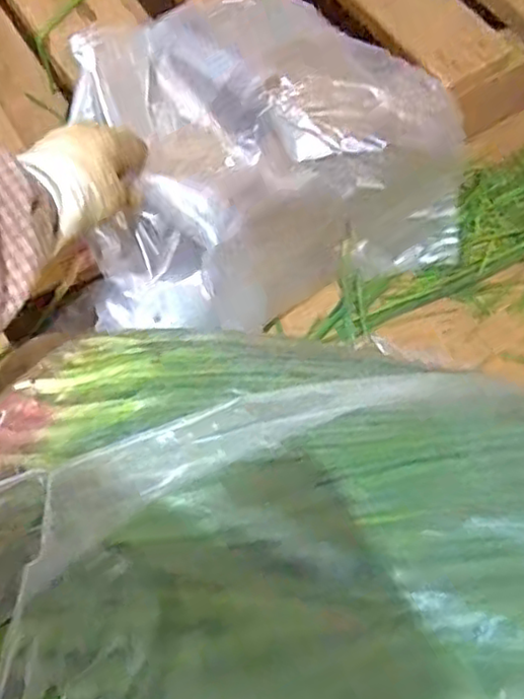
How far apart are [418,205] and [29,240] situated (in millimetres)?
393

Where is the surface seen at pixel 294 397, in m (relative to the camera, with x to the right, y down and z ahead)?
(0.016, 0.023, 0.349)

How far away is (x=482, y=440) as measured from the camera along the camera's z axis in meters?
0.334

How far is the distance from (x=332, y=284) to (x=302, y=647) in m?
0.429

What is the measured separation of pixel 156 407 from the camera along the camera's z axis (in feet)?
1.210

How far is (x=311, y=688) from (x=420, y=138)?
0.428m

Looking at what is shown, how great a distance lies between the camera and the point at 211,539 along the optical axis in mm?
298

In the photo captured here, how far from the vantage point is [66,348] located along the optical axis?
0.423 m

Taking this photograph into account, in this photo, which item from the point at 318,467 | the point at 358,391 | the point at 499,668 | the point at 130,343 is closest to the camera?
the point at 499,668

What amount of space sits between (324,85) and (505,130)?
290 mm

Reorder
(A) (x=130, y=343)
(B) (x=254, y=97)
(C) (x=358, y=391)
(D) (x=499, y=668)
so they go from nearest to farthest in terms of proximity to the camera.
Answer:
(D) (x=499, y=668) < (C) (x=358, y=391) < (A) (x=130, y=343) < (B) (x=254, y=97)

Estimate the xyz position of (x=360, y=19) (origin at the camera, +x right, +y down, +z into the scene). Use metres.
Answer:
(0.103, -0.344, 0.710)

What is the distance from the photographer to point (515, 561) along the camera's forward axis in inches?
11.49

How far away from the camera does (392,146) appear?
554mm

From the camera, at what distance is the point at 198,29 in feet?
1.895

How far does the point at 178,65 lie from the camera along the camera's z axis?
577 millimetres

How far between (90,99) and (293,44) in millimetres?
191

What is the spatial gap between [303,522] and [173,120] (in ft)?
1.304

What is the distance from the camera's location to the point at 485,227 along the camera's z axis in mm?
699

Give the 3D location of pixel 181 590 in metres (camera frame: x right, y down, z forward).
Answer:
(-0.033, 0.097, 0.287)

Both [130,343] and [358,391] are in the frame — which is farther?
[130,343]

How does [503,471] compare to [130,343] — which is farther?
[130,343]
